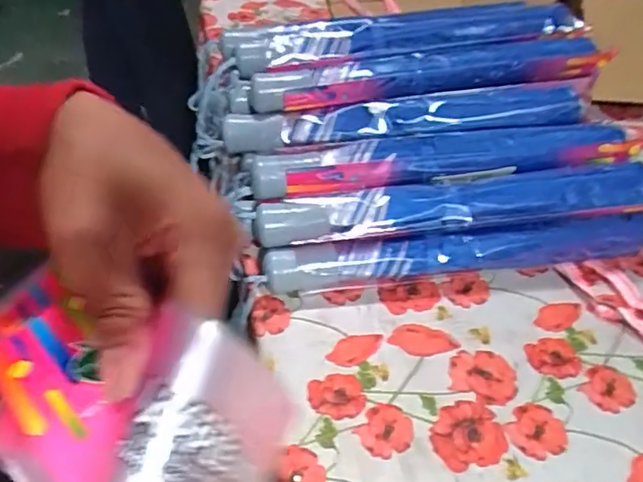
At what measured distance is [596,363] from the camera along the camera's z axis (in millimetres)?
431

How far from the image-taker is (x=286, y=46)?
21.09 inches

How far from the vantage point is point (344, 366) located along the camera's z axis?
42.6cm

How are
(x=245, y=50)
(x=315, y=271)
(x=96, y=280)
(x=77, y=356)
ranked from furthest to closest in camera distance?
(x=245, y=50), (x=315, y=271), (x=77, y=356), (x=96, y=280)

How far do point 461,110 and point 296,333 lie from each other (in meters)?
0.263

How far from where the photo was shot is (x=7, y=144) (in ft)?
0.798

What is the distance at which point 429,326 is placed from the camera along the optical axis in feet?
1.477

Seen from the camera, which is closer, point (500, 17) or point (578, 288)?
point (578, 288)

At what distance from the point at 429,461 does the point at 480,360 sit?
0.305 feet

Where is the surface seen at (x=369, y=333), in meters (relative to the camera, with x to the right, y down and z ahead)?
(0.039, 0.074, 0.447)

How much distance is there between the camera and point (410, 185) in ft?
1.532

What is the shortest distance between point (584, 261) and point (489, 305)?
10.1 centimetres

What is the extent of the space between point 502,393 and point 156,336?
0.293 metres

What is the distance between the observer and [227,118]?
53.1 cm

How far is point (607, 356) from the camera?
0.436 metres

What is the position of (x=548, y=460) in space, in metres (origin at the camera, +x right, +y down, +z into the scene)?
(0.155, 0.150, 0.380)

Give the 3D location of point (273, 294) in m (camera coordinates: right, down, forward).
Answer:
(-0.040, 0.045, 0.465)

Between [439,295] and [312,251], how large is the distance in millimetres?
115

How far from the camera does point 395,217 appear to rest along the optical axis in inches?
17.82

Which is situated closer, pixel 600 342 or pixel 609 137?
pixel 600 342

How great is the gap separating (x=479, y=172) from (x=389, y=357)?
17.5cm

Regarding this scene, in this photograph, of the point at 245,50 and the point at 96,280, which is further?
the point at 245,50

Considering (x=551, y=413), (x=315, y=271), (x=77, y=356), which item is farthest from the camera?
(x=315, y=271)
